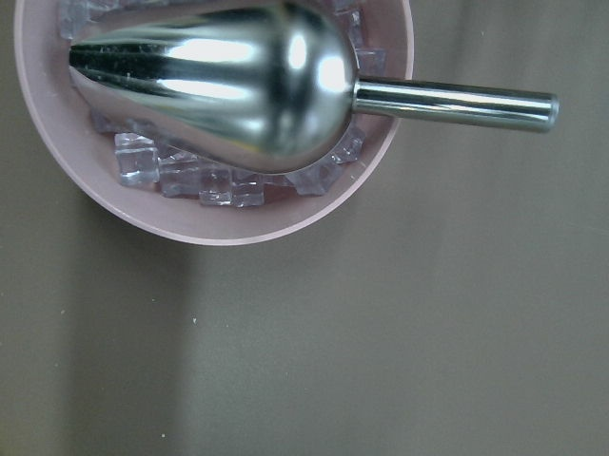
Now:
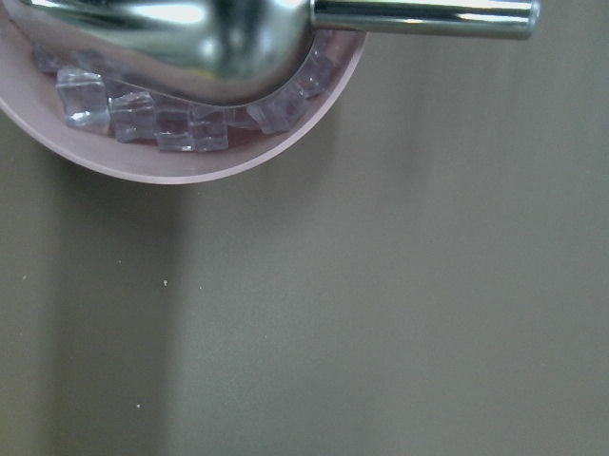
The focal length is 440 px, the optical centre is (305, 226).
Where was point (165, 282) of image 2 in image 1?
[194, 320]
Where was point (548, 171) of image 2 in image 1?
[555, 226]
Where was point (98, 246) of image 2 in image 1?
[133, 285]
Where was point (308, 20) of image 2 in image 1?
[350, 105]
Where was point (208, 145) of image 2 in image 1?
[246, 201]
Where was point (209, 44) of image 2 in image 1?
[259, 122]
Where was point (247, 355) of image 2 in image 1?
[268, 391]
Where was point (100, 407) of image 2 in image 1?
[126, 436]
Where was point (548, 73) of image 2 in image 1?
[557, 136]
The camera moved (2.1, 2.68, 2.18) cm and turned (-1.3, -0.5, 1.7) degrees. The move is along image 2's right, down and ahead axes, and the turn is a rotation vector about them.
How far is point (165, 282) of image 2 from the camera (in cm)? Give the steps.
Match in image 1: (194, 320)
Lens distortion: small
Without the rotation = (194, 320) rotated by (1.3, 0.5, -1.7) degrees = (201, 313)
Parallax in x = 201 − 165 = 36 px
Pixels from centre = 201 − 305 = -104 px
Depth = (focal length × move right − pixels from centre × move ahead) ÷ parallax = (440 × 2.1 − (-104) × 2.18) ÷ 36 = (924 − (-226.72)) ÷ 36 = 1150.72 ÷ 36 = 32.0 cm
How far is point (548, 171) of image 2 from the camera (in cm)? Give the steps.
Match in image 1: (555, 226)
Lens distortion: small
Without the rotation = (555, 226) rotated by (1.3, 0.5, -1.7) degrees = (560, 208)
Parallax in y = 208 − 171 = 37 px
Pixels from centre = 208 − 226 = -18 px
Depth = (focal length × move down − pixels from centre × move ahead) ÷ parallax = (440 × 2.68 − (-18) × 2.18) ÷ 37 = (1179.2 − (-39.24)) ÷ 37 = 1218.44 ÷ 37 = 32.9 cm
